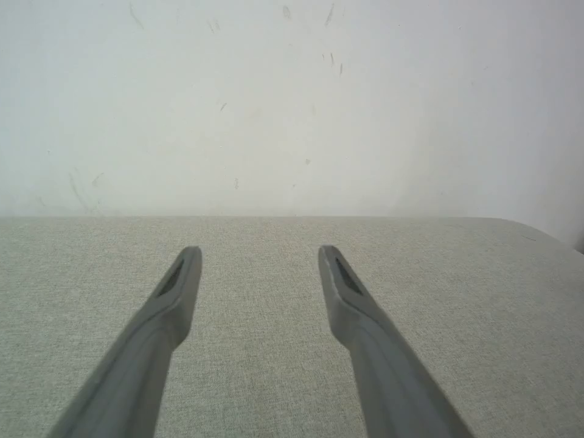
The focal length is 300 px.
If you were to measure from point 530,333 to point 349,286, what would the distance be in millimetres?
291

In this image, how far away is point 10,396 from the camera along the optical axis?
0.156 m

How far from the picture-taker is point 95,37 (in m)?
0.381

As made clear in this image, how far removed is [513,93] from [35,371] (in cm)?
77.9

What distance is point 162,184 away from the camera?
19.88 inches

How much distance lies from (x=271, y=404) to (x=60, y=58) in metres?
0.494

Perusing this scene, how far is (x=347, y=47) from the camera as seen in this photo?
18.40 inches

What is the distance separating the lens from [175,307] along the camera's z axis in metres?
0.076

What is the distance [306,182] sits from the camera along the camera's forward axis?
56.9 cm

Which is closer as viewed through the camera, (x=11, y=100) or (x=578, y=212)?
(x=11, y=100)

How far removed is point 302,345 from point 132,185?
418mm

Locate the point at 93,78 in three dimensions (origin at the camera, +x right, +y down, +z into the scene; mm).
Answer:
(-279, -199, 404)

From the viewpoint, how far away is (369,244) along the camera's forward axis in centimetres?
38.2

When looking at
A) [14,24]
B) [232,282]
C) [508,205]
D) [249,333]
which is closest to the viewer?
[249,333]

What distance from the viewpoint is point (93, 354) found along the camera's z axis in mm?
189

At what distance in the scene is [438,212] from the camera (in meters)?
0.684

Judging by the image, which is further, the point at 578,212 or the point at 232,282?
the point at 578,212

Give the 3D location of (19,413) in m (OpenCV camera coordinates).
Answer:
(-0.157, 0.112, 0.150)

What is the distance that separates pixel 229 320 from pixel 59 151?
1.367ft

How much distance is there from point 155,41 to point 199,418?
45.2cm

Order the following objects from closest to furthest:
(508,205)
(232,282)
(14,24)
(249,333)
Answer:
(249,333) < (232,282) < (14,24) < (508,205)

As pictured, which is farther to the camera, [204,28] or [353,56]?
[353,56]

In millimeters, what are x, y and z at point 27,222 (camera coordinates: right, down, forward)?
(-313, 4, 326)
